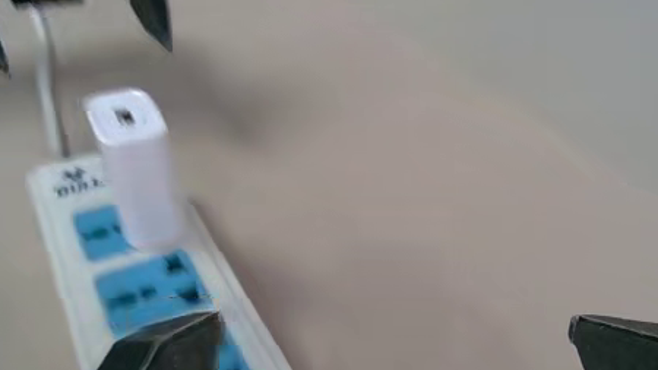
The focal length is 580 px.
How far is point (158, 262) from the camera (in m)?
0.216
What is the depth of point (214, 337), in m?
0.104
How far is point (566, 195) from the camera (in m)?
0.317
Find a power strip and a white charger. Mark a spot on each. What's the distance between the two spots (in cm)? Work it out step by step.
Power strip: pixel (117, 288), depth ≈ 20.5 cm
White charger: pixel (127, 122), depth ≈ 20.1 cm
Offset across the image ≈ 5.8 cm
Depth offset = 20.5 - 20.1 = 0.4 cm
Straight-line distance = √(offset across the image² + depth offset²) = √(5.8² + 0.4²) = 5.8 cm
